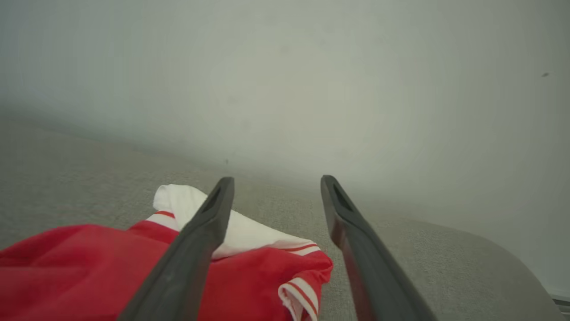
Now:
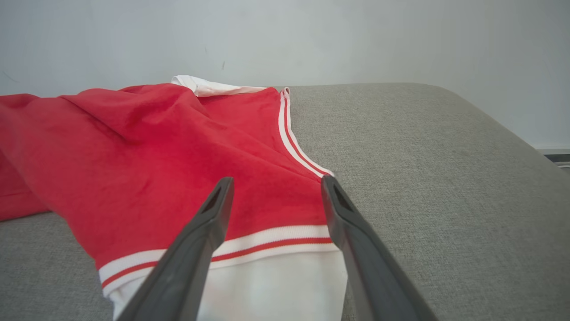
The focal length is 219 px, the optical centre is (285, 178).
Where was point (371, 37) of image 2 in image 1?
[415, 173]
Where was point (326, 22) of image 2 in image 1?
[371, 138]
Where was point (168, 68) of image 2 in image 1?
[130, 110]
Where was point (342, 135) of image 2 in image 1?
out of view
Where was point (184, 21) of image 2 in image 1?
[174, 61]
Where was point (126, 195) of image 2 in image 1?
out of view
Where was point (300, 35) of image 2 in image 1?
[332, 141]
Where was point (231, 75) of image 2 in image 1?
[221, 150]
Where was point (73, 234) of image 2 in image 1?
out of view
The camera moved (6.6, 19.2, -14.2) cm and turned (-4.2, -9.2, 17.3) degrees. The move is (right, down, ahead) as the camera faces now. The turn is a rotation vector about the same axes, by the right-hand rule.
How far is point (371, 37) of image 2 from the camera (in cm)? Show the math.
In image 1: (415, 173)
Lens distortion: small
Without the rotation = (415, 173) rotated by (4.2, 9.2, -17.3) degrees = (458, 106)
Parallax in x = 458 - 371 = 87 px
Pixels from centre = 458 - 285 = 173 px
Depth = (focal length * move right - pixels from centre * move ahead) / parallax = (219 * 6.6 - 173 * (-14.2)) / 87 = (1445.4 - (-2456.6)) / 87 = 3902 / 87 = 44.9 cm
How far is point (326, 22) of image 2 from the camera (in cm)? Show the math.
In image 1: (371, 138)
Lens distortion: small
Without the rotation = (371, 138) rotated by (4.2, 9.2, -17.3) degrees = (396, 86)
Parallax in x = 396 - 326 = 70 px
Pixels from centre = 396 - 285 = 111 px
Depth = (focal length * move right - pixels from centre * move ahead) / parallax = (219 * 6.6 - 111 * (-14.2)) / 70 = (1445.4 - (-1576.2)) / 70 = 3021.6 / 70 = 43.2 cm
